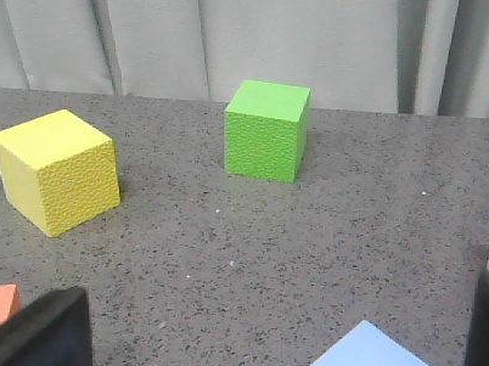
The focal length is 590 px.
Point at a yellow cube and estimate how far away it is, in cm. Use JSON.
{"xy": [56, 170], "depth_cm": 40.9}
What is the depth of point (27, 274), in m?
0.40
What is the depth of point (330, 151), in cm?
54.9
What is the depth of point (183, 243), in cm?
43.4
